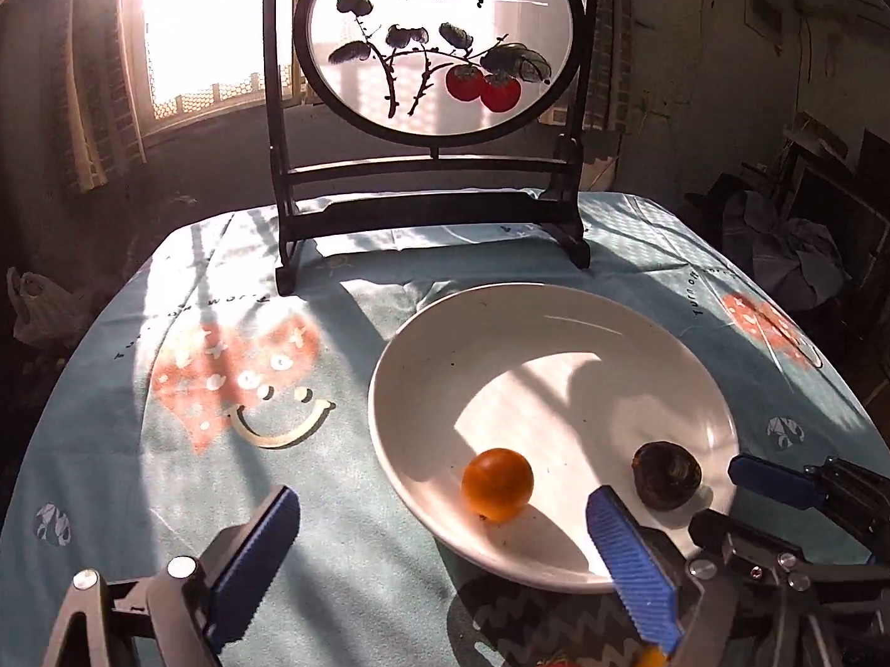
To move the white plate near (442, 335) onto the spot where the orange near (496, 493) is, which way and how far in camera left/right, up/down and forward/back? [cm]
right: 2.7; down: 9.1; back: 11.1
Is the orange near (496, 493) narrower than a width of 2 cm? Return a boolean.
False
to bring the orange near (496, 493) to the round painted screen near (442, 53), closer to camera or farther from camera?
farther
